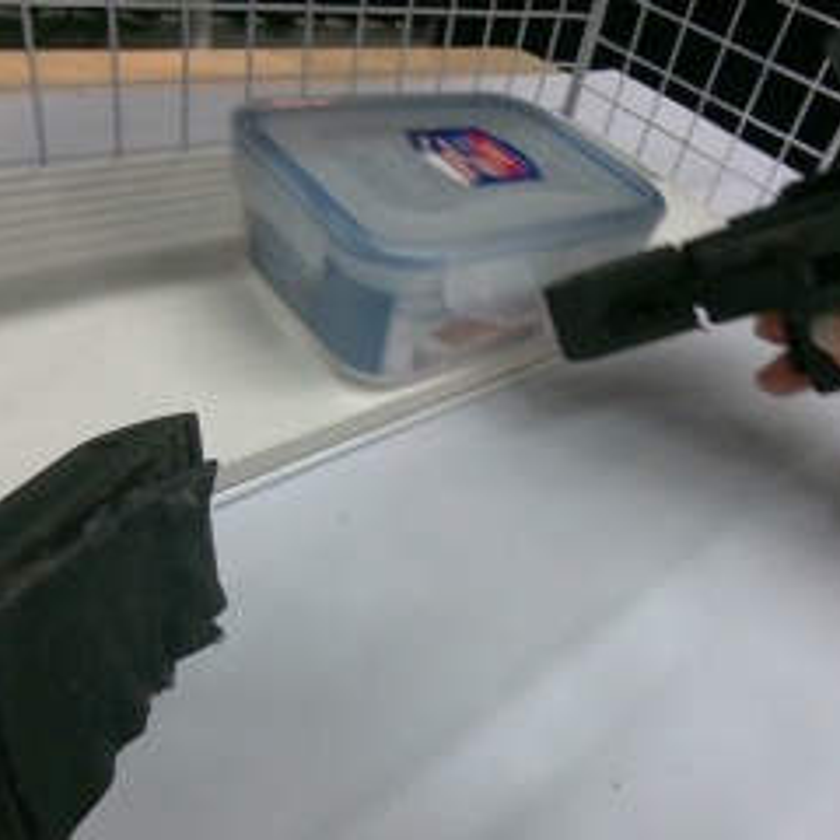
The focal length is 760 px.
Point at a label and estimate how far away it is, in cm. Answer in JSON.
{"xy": [467, 152], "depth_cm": 24.1}
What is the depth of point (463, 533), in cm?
21.2
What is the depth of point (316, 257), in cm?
20.7
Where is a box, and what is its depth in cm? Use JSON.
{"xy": [432, 201], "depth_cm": 21.4}
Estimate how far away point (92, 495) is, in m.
0.067
